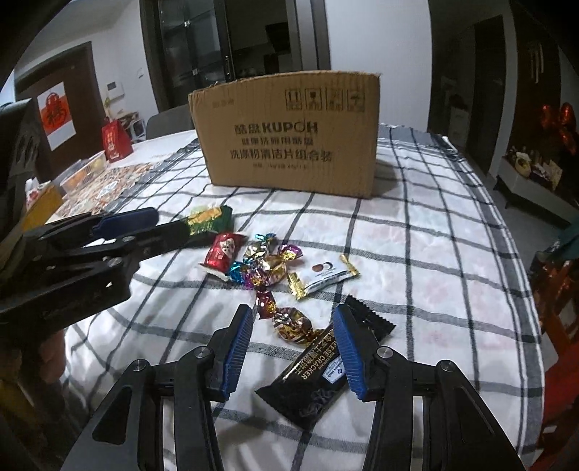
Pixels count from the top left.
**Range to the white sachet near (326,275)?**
about 7 in

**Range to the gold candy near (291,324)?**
about 6 in

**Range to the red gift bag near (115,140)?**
about 25 in

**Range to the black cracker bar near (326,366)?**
about 5 in

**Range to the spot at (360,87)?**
about 7 in

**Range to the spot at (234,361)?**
about 3 in

